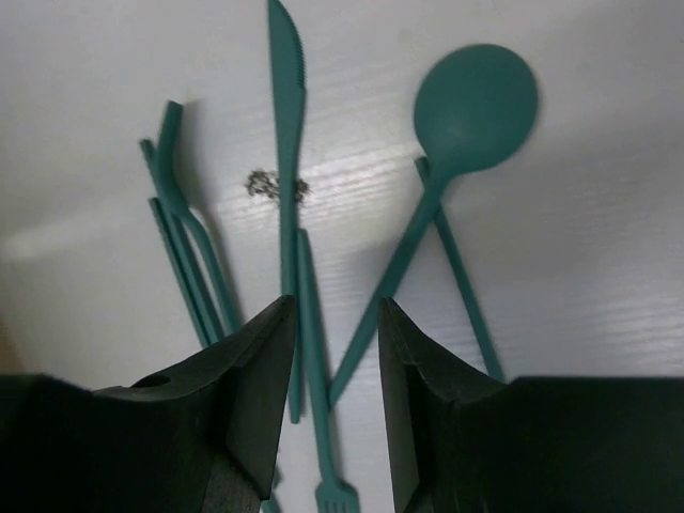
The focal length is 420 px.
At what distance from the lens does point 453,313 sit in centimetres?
17.5

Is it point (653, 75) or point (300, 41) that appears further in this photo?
point (300, 41)

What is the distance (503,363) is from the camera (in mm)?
174

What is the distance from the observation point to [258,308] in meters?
0.200

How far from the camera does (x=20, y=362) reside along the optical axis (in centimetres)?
25.5

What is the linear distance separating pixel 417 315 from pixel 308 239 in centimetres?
5.7

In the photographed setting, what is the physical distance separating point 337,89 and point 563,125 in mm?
84

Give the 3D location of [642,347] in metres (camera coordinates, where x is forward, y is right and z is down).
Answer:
(0.158, 0.111, 0.036)

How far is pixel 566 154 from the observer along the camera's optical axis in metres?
0.148

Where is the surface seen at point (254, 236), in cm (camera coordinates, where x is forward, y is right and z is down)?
(19.0, -4.4, -0.8)

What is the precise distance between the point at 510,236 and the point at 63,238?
8.75 inches

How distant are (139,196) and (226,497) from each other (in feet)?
0.540

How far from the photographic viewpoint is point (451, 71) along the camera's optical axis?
0.149m

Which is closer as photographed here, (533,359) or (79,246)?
(533,359)

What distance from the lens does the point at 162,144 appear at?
0.602 feet

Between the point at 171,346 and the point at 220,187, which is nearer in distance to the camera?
the point at 220,187

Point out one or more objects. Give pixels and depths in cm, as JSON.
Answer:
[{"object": "fork", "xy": [321, 428], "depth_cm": 20.4}, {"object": "spoon", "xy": [472, 106], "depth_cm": 14.8}, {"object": "knife", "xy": [286, 160], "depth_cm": 17.6}]

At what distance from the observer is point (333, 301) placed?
0.617 feet
